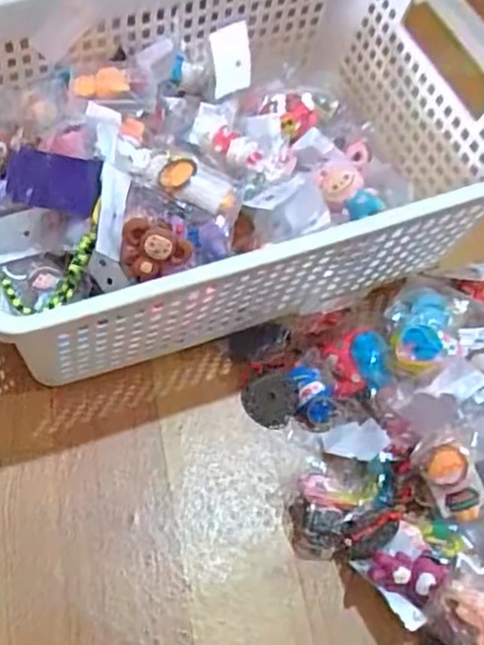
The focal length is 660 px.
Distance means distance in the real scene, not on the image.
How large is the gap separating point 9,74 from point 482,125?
375mm

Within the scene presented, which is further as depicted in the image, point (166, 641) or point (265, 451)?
point (265, 451)

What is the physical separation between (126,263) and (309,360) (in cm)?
16.8

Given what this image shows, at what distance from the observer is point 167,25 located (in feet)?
1.916

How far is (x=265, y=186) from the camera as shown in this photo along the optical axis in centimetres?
51.0

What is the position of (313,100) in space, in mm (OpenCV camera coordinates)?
(55, -187, 616)

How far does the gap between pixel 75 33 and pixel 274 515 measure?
1.350 ft

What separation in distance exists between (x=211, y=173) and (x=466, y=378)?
0.749 feet

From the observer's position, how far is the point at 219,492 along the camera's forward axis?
1.573 ft

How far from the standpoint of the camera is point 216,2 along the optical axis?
594mm

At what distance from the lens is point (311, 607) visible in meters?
0.457

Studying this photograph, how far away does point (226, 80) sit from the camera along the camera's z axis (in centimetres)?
57.0

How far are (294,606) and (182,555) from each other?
85mm

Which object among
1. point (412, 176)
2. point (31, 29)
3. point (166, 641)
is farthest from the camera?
point (412, 176)

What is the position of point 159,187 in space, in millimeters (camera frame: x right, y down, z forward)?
(-61, -93, 474)

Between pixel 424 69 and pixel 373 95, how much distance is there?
76mm

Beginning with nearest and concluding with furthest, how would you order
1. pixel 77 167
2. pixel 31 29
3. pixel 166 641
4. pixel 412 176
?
pixel 166 641 < pixel 77 167 < pixel 31 29 < pixel 412 176

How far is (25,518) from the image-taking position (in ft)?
1.467

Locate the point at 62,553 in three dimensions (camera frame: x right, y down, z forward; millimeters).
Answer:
(-128, 165, 439)

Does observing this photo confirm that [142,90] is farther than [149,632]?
Yes

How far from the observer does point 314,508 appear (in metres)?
0.469

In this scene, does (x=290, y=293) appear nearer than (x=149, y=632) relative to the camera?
No

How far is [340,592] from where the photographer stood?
46.9 cm
